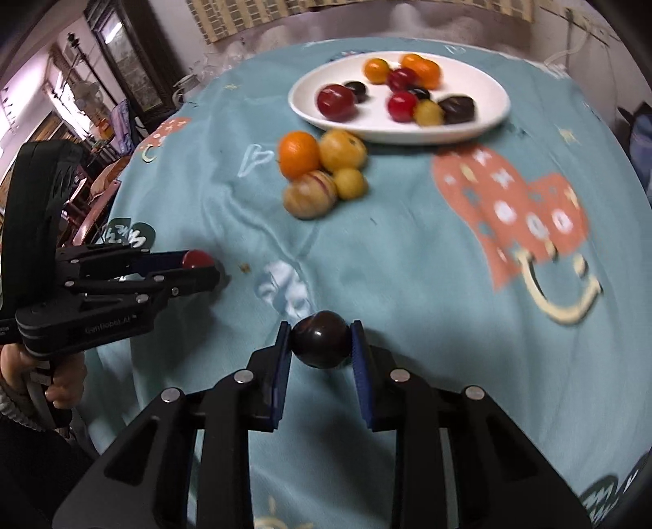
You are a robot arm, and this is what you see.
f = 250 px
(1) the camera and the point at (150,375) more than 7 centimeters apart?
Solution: Yes.
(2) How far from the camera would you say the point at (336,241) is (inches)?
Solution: Looks like 6.8 inches.
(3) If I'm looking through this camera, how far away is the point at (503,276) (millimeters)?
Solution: 128 millimeters or so.
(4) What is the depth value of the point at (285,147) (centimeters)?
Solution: The point at (285,147) sits about 18.5 centimeters away.
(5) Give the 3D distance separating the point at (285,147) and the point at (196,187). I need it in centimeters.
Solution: About 14.0 centimeters.
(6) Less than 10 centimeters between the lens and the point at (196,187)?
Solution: No.
